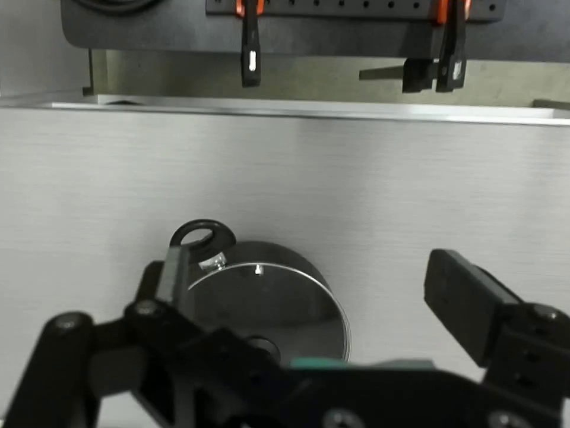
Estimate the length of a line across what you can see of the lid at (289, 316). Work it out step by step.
Real size ≈ 20.2 cm
Edges: (203, 277), (349, 344)
Apparent size = √((349 − 203)² + (344 − 277)²) = 161 px
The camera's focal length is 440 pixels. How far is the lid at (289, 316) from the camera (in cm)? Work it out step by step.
Depth = focal length × real size / apparent size = 440 × 20.2 / 161 = 55.2 cm
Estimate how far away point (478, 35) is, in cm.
49.5
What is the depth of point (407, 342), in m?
0.690
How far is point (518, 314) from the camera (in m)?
0.116
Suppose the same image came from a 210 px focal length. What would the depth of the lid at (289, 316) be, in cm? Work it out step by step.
Depth = focal length × real size / apparent size = 210 × 20.2 / 161 = 26.3 cm
